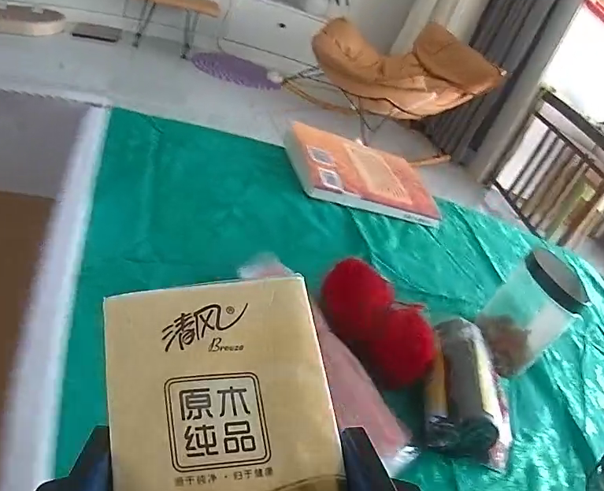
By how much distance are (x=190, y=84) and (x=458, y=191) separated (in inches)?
55.80

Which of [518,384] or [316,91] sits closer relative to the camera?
[518,384]

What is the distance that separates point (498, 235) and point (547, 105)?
81.54 inches

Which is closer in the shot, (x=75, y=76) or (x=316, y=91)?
(x=75, y=76)

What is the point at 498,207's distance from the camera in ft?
8.31

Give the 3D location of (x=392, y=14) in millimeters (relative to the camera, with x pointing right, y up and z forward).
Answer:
(614, 1475, 2825)

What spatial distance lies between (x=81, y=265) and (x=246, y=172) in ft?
0.84

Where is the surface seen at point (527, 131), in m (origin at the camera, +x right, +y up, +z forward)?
(1.263, 0.661, 2.461)

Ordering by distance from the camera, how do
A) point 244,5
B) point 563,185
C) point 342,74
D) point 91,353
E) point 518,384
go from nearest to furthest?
1. point 91,353
2. point 518,384
3. point 342,74
4. point 563,185
5. point 244,5

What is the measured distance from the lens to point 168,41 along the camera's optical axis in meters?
2.53

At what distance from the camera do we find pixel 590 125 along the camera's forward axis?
2.05 m

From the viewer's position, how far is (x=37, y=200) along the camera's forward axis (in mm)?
381

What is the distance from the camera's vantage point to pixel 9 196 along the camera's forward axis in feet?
1.21

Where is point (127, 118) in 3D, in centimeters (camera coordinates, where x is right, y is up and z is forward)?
(-20.7, 16.1, 55.8)

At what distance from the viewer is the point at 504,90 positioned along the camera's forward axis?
2522 mm

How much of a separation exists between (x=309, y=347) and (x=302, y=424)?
0.02m

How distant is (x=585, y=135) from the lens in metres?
2.16

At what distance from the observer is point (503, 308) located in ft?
1.51

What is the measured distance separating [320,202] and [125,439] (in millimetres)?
493

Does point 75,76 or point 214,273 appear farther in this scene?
point 75,76

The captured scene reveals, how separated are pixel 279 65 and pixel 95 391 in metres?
2.74

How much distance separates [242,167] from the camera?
56.8cm

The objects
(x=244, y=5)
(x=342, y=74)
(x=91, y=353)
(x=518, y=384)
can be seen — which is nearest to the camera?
(x=91, y=353)
